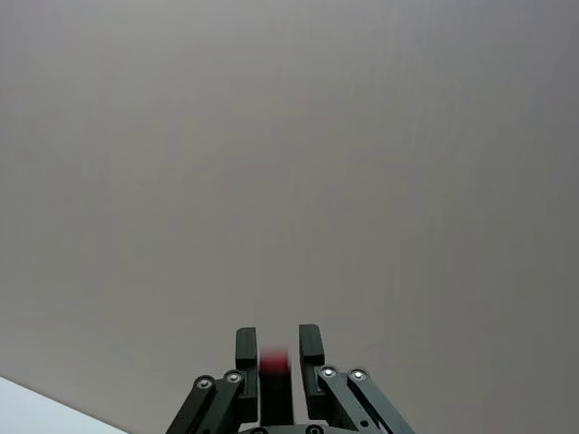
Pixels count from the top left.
Depth estimate for point (578, 114), please. Measure in m.
=> Estimated at 0.335 meters.
Work out whether point (521, 297) or point (131, 3) is the more distant one.
=> point (131, 3)
How far is point (60, 309) from me, looking through this camera? Measure in m.
=> Roughly 0.489 meters.
Point (152, 245) is how far from the camera? Measure in m.
=> 0.454 meters.
